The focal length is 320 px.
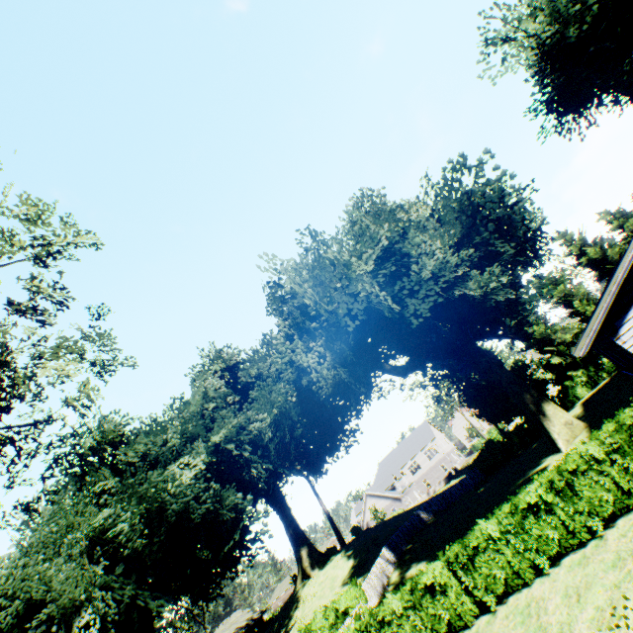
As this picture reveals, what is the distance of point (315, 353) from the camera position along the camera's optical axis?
74.7 ft

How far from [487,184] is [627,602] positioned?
21.7 metres

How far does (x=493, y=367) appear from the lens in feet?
79.3

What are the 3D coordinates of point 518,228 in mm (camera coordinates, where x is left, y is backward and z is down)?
(-14509, -22703, -6279)

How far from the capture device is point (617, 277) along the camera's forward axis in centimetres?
1264

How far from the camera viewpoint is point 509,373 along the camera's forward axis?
23750 mm

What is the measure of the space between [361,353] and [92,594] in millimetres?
23865

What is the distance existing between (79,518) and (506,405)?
48.5m

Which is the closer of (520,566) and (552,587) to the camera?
(552,587)

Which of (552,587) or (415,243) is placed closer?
(552,587)

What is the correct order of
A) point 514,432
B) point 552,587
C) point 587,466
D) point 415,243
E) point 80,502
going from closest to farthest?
point 552,587 → point 587,466 → point 415,243 → point 80,502 → point 514,432

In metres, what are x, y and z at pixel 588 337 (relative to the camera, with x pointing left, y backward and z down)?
(-11.21, -13.02, 0.88)

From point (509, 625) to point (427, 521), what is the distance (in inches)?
907

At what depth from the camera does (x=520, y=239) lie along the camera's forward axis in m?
21.6

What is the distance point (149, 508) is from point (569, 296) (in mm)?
45385

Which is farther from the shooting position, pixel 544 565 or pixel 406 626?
pixel 406 626

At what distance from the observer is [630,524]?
8.54m

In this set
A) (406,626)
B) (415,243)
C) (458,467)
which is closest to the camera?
(406,626)

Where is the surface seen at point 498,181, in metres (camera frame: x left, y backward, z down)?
(-10.95, -18.98, -8.10)

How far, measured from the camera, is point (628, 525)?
8570mm

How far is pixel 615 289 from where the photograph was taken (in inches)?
500

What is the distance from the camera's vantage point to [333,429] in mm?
38875

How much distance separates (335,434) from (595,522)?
97.0 ft
